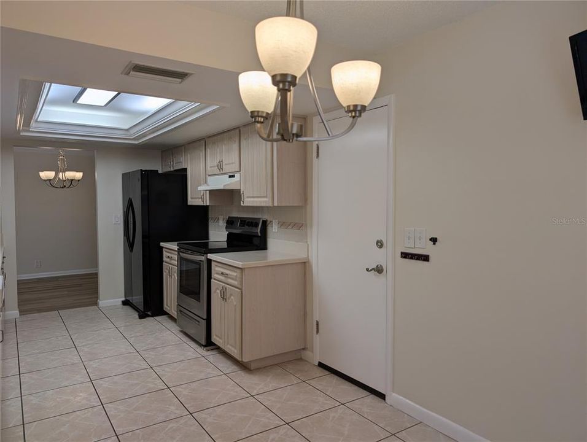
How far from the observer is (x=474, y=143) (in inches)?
88.4

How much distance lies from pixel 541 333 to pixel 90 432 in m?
2.50

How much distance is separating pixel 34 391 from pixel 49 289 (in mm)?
4067

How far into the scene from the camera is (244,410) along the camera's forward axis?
8.91 ft

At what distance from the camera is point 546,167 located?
6.37 ft

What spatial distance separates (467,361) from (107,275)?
4713 millimetres

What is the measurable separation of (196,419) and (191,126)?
258cm

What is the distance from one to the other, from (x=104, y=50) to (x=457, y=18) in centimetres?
184

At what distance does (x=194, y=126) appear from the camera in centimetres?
397

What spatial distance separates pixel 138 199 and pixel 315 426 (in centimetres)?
342

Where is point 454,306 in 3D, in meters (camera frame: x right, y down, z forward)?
(0.91, 0.48, 2.38)

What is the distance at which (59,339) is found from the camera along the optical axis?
4117 millimetres

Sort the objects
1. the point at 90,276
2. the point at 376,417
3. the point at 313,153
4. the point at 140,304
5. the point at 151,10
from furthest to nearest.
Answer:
1. the point at 90,276
2. the point at 140,304
3. the point at 313,153
4. the point at 376,417
5. the point at 151,10

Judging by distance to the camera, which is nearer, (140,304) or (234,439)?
(234,439)

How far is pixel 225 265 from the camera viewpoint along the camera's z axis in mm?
3504

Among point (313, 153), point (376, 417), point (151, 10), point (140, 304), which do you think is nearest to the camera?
point (151, 10)

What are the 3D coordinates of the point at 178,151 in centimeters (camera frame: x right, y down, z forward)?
(-146, -89, 534)

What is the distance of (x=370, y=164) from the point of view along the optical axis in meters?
2.89

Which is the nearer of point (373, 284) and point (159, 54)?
point (159, 54)

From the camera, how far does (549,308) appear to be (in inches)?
76.7

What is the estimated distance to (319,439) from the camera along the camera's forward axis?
7.87ft

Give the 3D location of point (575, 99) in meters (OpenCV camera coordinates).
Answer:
(1.23, -0.53, 1.83)

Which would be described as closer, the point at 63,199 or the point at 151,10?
the point at 151,10
